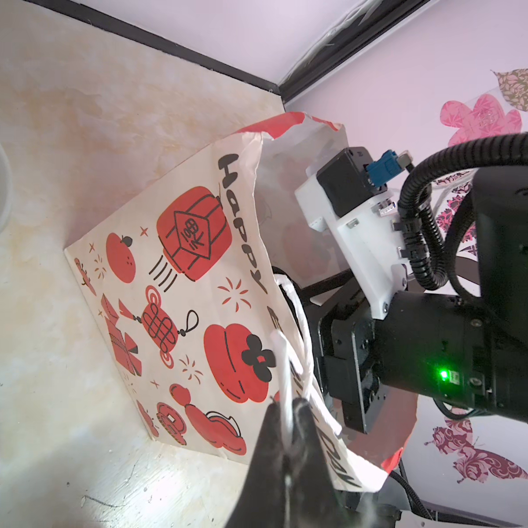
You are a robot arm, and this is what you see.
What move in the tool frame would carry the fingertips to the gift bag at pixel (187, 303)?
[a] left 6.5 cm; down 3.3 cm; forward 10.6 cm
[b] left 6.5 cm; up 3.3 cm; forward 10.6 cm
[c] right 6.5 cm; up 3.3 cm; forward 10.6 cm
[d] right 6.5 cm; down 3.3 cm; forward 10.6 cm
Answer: a
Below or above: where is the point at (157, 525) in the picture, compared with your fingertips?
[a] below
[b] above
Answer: a
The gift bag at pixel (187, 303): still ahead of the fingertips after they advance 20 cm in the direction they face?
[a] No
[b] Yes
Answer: a
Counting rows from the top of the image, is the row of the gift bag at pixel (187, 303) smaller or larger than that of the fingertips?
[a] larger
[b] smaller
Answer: b
